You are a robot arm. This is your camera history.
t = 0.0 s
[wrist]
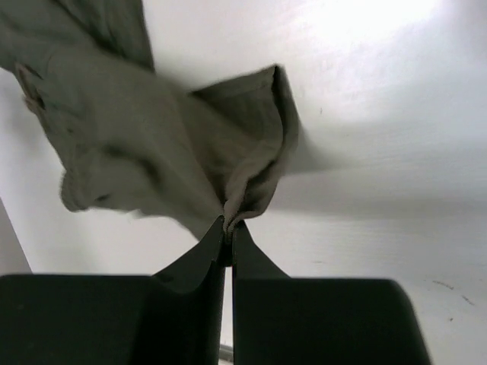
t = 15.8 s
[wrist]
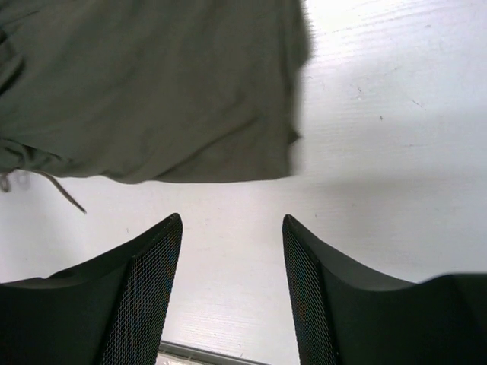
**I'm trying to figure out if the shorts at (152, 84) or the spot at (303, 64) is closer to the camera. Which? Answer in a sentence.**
Pretty sure it's the spot at (303, 64).

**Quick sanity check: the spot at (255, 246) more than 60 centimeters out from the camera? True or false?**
false

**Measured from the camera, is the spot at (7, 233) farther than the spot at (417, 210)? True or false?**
true

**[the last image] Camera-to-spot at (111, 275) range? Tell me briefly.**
Maybe 7 centimeters.

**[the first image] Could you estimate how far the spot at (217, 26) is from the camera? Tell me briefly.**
Estimated at 28 centimeters.

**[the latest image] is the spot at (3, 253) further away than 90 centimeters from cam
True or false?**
false

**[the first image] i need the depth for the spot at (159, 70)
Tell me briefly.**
Looks like 33 centimeters.

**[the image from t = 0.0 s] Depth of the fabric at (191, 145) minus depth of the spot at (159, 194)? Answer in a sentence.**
Depth difference is -5 centimeters.

